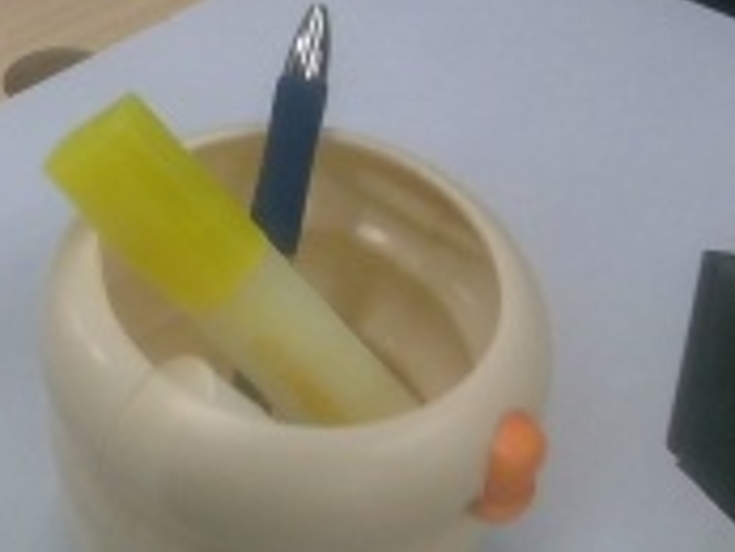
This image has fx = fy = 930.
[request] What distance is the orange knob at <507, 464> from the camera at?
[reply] 169 millimetres
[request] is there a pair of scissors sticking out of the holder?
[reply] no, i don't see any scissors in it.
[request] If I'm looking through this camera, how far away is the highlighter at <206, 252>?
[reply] 171 millimetres
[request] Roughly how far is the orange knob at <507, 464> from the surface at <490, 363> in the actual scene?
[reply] 18 millimetres
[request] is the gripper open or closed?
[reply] i can't tell, since only a dark shape at the right edge might be part of the gripper.
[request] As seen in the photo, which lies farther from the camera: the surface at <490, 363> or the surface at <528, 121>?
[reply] The surface at <528, 121>
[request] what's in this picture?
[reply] a cream-coloured round holder with an orange bump on its side, holding a yellow highlighter and a dark blue pen with a shiny tip, on a pale surface with a dark object at the right edge.
